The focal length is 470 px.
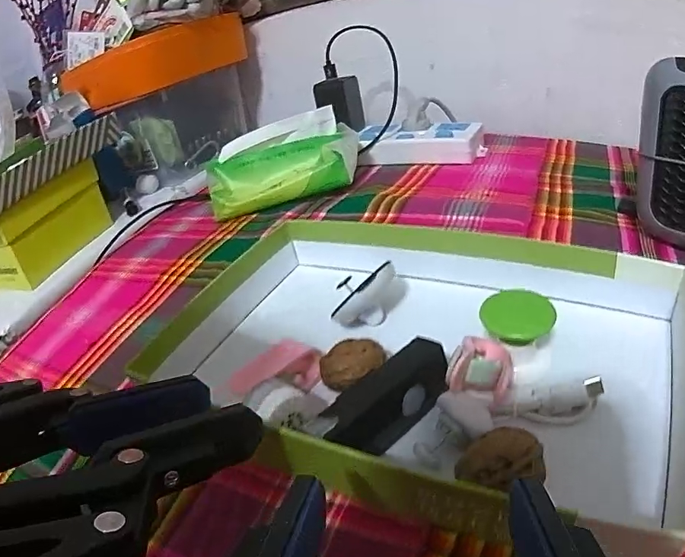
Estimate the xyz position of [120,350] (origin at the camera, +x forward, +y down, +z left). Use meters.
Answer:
(0.293, 0.042, 0.153)

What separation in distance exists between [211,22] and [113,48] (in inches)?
5.20

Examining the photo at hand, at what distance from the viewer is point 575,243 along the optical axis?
28.5 centimetres

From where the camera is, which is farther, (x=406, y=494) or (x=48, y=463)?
(x=48, y=463)

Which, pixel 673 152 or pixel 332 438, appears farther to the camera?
pixel 673 152

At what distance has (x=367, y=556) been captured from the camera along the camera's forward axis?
0.468ft

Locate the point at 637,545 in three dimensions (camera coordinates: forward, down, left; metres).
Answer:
(0.098, 0.074, -0.084)

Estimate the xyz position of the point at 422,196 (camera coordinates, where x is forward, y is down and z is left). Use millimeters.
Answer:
(381, -69, -64)

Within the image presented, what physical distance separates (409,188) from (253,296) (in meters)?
0.190

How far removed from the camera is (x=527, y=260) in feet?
0.761

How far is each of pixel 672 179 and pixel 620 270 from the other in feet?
0.332

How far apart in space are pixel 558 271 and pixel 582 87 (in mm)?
366

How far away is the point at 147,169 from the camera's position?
2.044 feet

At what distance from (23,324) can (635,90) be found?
0.686 metres

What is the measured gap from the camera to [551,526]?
0.259 ft

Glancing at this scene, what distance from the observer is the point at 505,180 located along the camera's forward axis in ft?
1.306

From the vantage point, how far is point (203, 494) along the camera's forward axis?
180 millimetres

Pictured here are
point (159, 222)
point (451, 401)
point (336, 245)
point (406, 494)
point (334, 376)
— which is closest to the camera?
point (406, 494)

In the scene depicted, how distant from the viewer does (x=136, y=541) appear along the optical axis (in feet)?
0.255

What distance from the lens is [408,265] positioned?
10.82 inches

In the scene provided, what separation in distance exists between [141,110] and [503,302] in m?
0.560

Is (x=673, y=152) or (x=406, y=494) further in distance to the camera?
(x=673, y=152)

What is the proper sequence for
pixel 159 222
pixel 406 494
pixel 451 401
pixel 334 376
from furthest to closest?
1. pixel 159 222
2. pixel 334 376
3. pixel 451 401
4. pixel 406 494
